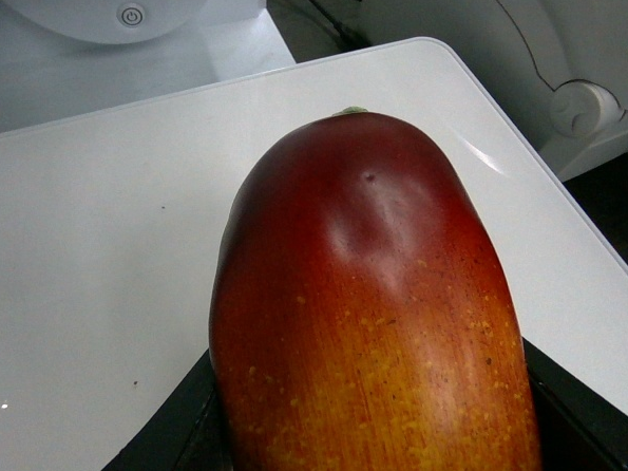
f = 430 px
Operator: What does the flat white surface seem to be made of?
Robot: Smooth plastic or painted metal
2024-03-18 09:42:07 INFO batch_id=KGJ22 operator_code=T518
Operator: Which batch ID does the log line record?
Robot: The log line records batch ID KGJ22.
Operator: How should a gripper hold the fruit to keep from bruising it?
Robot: Gently, with light, even pressure
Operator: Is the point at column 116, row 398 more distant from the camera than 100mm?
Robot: yes
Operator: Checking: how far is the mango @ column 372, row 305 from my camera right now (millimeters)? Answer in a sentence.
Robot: The mango @ column 372, row 305 sits about 67mm away.
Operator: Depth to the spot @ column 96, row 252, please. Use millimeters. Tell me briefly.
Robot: Close to 194mm.
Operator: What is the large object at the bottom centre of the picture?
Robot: It is a shiny red and yellow fruit that looks like a mango.
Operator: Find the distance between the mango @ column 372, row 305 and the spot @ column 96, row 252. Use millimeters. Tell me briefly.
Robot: Somewhere around 166mm.
